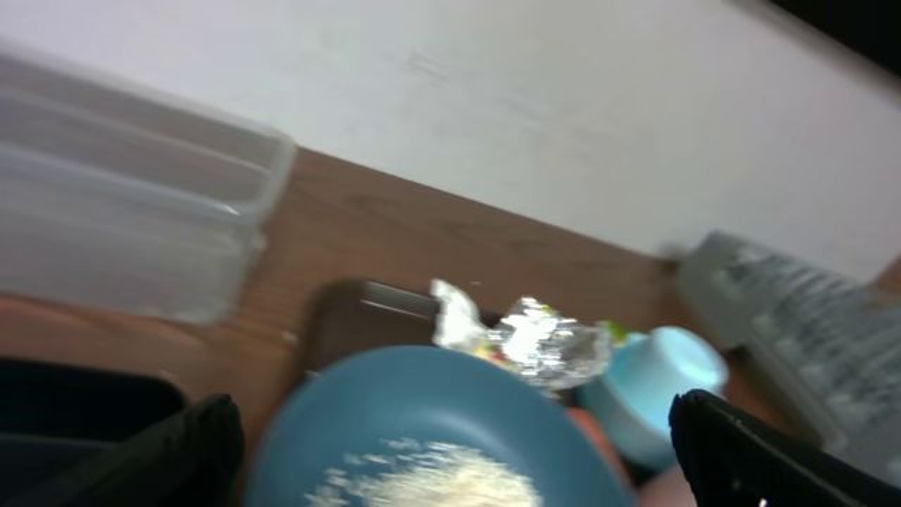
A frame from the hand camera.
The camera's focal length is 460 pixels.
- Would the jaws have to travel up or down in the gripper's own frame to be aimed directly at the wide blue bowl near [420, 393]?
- Down
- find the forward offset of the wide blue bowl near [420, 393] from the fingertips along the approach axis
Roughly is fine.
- Roughly 0.16 metres
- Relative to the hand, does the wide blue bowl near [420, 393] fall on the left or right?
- Left
